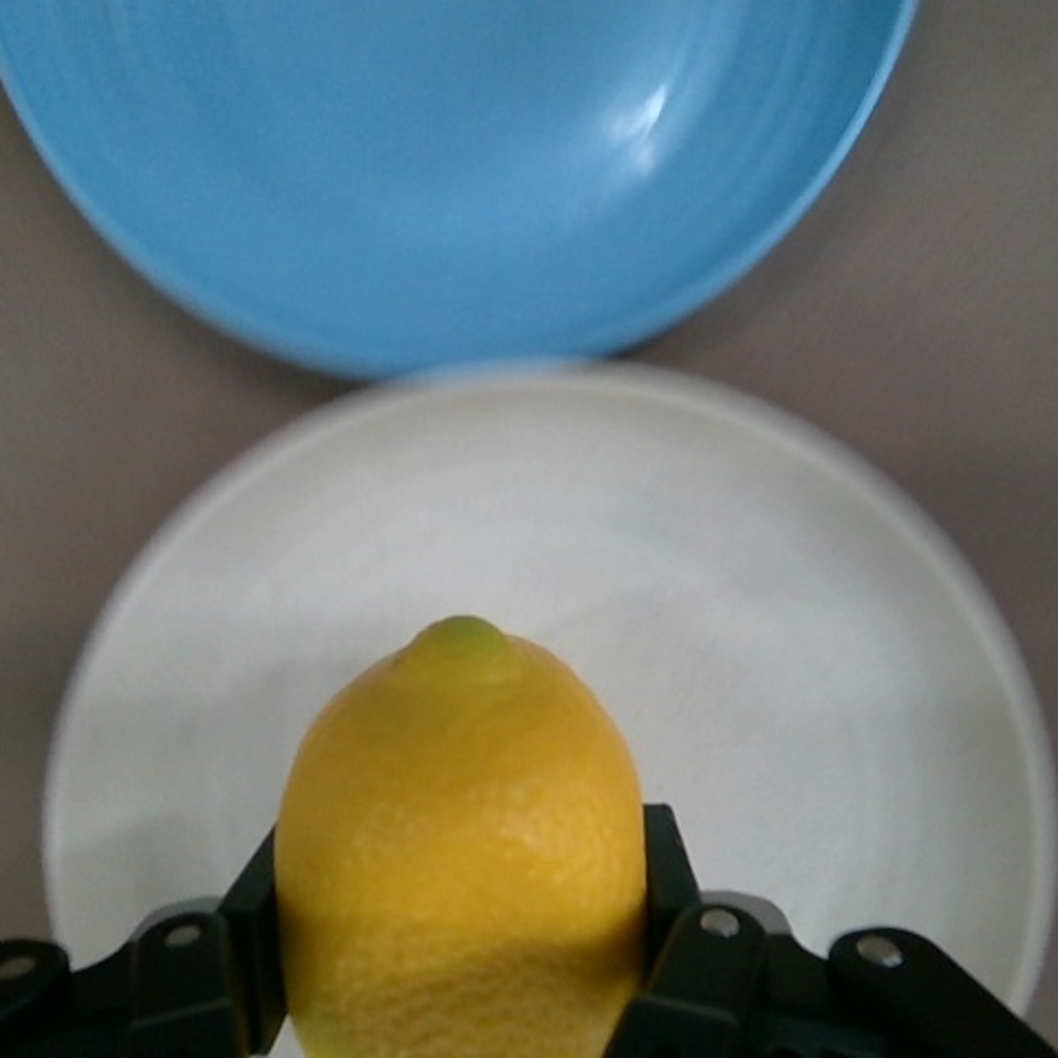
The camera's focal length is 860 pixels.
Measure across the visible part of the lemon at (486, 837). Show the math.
Actual span ≈ 5.6 cm
Edge pixels: (276, 837), (644, 837)
Apparent span = 644 - 276 = 368 px
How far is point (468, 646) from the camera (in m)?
0.142
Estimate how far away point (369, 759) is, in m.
0.128
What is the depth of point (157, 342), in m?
0.211
